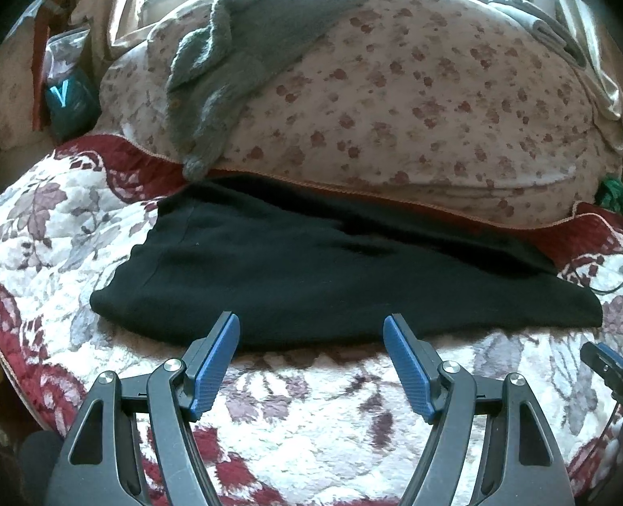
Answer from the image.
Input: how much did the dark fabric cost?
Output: i can't tell its price from a photo.
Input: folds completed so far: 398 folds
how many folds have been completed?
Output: 398 folds
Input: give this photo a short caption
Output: dark cloth laid on a floral blanket
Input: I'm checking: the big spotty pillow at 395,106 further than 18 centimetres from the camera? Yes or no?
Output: Yes.
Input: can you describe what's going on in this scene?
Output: a piece of dark fabric is spread out on a white and red floral blanket, with gripper fingers with blue pads reaching in from the bottom. behind it is a large cream surface with a reddish flower print, and a grey-green fuzzy cloth is draped over it. a clear plastic bag and something dark teal sit at the upper left.
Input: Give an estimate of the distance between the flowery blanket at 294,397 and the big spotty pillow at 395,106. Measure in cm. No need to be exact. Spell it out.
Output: Forty-six centimetres.
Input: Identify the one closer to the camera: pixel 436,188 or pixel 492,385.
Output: Pixel 492,385.
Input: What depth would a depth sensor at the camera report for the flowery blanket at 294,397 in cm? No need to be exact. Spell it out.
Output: Fifteen centimetres.
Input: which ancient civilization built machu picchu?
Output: machu picchu was built by the inca in the 15th century.
